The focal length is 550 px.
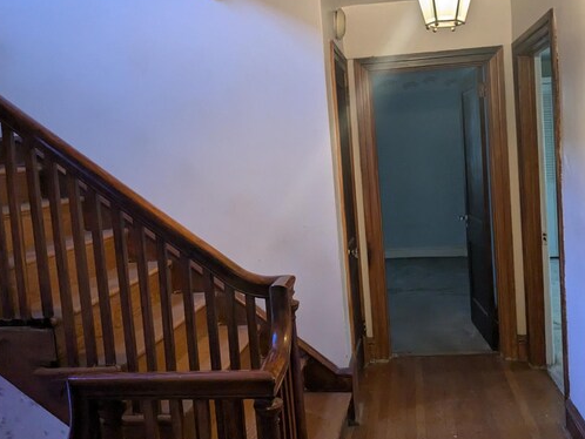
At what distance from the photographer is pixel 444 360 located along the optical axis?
3772mm

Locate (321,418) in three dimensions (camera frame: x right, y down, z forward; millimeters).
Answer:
(144, 986, 2732)

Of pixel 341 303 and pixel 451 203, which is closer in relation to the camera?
pixel 341 303

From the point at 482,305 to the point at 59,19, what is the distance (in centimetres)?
339

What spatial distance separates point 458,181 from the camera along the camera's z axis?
689 centimetres

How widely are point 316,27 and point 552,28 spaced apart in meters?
1.16

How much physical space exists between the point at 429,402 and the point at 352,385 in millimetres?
524

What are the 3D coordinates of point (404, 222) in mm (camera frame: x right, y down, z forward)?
(1495, 39, 7247)

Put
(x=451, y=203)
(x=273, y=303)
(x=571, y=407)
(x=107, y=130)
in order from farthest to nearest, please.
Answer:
1. (x=451, y=203)
2. (x=107, y=130)
3. (x=571, y=407)
4. (x=273, y=303)

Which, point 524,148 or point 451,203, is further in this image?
point 451,203

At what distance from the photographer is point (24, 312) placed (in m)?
2.16

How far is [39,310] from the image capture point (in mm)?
2222

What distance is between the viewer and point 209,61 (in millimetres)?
2998

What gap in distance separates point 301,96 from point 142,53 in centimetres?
93

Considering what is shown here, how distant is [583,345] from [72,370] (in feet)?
7.08

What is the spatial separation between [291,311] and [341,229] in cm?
118

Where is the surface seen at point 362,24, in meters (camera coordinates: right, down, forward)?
(0.46, -1.29, 3.59)

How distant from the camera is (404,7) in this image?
3.52 metres

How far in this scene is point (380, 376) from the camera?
3609mm

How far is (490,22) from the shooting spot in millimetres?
3456

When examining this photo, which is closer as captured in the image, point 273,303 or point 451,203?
point 273,303

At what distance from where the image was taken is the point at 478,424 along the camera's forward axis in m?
2.89

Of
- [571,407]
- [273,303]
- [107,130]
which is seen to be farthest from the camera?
[107,130]
